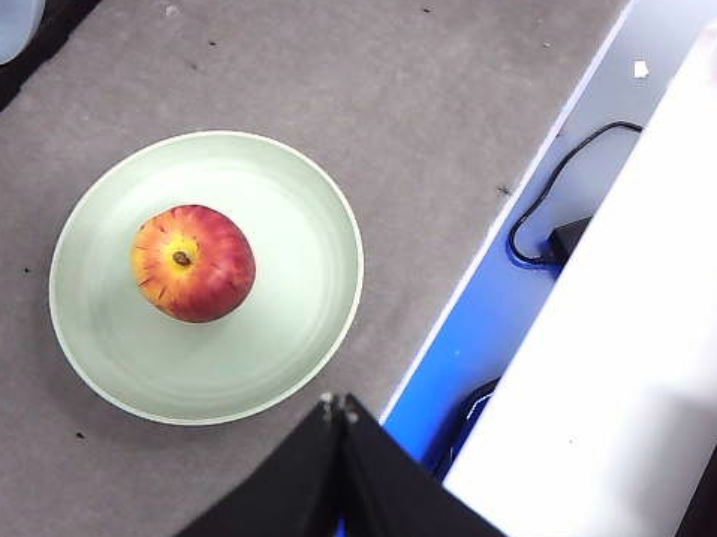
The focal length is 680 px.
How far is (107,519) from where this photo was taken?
0.401m

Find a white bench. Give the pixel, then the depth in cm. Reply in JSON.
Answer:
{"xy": [656, 340], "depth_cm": 43.1}

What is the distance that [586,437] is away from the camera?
0.411 meters

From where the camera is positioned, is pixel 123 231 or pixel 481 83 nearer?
pixel 123 231

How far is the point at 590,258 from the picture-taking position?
1.477ft

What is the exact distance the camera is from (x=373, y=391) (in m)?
0.425

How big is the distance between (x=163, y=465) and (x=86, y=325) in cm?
10.2

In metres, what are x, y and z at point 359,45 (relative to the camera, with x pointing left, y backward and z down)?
(-0.001, -0.519, -0.169)

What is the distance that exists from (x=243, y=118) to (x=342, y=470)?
42.0 centimetres

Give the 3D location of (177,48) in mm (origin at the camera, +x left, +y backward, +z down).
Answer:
(139, -521, -169)

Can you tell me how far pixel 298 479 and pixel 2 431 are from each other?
39.8 cm

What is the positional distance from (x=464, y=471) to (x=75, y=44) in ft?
1.394

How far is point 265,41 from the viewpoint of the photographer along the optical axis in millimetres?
523

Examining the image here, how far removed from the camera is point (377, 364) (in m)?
0.431

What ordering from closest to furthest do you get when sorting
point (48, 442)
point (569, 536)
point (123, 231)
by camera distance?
point (569, 536), point (48, 442), point (123, 231)

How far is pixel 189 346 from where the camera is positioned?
1.421ft

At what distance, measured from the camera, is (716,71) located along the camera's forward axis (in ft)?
1.611

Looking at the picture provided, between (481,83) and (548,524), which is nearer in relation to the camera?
(548,524)
